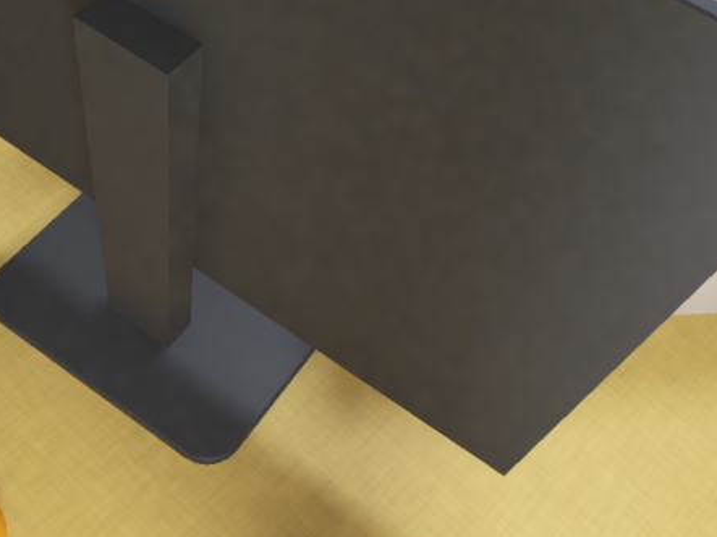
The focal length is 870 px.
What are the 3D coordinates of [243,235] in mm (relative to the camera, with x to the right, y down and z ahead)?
(-66, -19, 494)

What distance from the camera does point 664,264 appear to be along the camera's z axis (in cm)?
33.8

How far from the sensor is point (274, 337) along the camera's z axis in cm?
62.5

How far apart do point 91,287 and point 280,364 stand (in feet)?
0.49

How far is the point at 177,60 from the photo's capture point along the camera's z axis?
38.6 centimetres

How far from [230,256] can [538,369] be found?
0.20 meters

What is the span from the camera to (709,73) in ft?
0.90

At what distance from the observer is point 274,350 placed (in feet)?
2.03

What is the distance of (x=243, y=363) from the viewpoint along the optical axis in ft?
2.00

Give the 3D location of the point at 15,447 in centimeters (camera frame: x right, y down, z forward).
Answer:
(-22.8, 11.9, 55.6)

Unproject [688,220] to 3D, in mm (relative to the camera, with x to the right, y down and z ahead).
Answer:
(116, -17, 318)

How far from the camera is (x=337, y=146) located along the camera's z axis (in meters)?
0.39

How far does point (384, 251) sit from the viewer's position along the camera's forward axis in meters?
0.43

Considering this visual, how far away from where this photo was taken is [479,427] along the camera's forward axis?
0.50m
